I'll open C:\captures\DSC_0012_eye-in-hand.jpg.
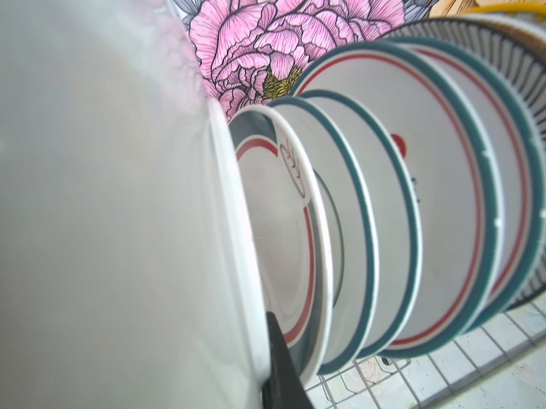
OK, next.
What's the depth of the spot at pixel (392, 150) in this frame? The photo places the spot at pixel (392, 150) at a depth of 11.5 centimeters.
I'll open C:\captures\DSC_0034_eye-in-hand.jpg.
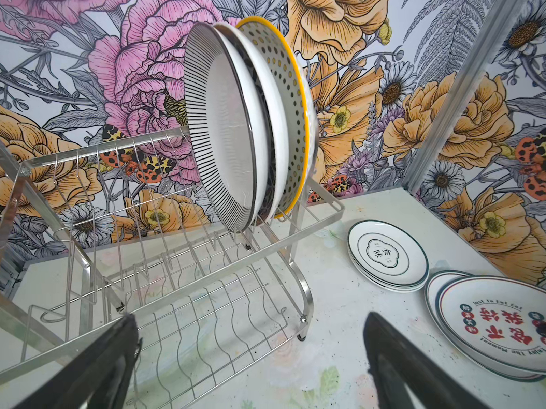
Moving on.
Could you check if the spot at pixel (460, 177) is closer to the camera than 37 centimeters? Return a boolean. false
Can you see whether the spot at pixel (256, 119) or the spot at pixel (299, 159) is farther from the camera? When the spot at pixel (256, 119) and the spot at pixel (299, 159) are compared by camera distance, the farther is the spot at pixel (299, 159).
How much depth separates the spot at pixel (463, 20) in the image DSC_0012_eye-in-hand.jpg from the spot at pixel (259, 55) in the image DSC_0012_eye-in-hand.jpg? Relative to the spot at pixel (463, 20) in the image DSC_0012_eye-in-hand.jpg, the spot at pixel (259, 55) in the image DSC_0012_eye-in-hand.jpg is further back by 21.9 centimeters.
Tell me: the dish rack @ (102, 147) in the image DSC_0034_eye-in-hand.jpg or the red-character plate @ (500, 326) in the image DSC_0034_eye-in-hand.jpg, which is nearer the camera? Of the dish rack @ (102, 147) in the image DSC_0034_eye-in-hand.jpg and the red-character plate @ (500, 326) in the image DSC_0034_eye-in-hand.jpg, the one in front from the camera's view is the dish rack.
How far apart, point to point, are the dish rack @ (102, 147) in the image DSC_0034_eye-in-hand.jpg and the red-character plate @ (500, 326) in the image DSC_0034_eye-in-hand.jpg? The estimated distance from the red-character plate @ (500, 326) in the image DSC_0034_eye-in-hand.jpg to the dish rack @ (102, 147) in the image DSC_0034_eye-in-hand.jpg is 78.1 centimeters.
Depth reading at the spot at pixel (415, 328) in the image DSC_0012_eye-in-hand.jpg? The camera is separated from the spot at pixel (415, 328) in the image DSC_0012_eye-in-hand.jpg by 13.0 centimeters.
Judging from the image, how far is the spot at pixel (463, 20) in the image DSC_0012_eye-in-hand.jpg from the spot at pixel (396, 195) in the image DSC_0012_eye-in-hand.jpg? The distance from the spot at pixel (463, 20) in the image DSC_0012_eye-in-hand.jpg to the spot at pixel (396, 195) in the image DSC_0012_eye-in-hand.jpg is 10.2 centimeters.
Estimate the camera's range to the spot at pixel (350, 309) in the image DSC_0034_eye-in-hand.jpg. From the lens, the spot at pixel (350, 309) in the image DSC_0034_eye-in-hand.jpg is about 51.4 centimeters away.
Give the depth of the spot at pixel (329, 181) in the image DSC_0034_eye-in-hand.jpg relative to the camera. The depth at the spot at pixel (329, 181) in the image DSC_0034_eye-in-hand.jpg is 74.6 centimeters.
